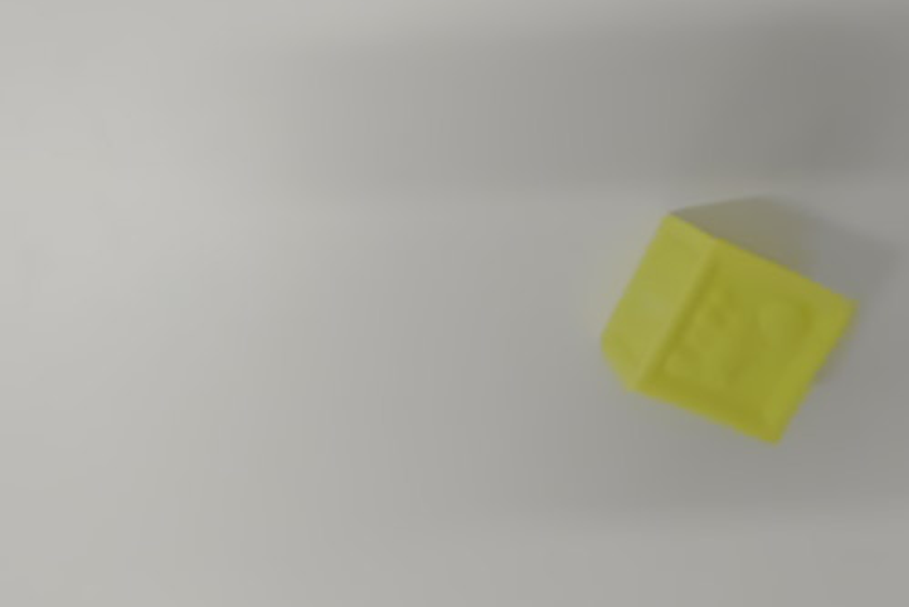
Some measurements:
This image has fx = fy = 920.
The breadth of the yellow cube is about 72 mm.
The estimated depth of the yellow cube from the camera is 299 mm.
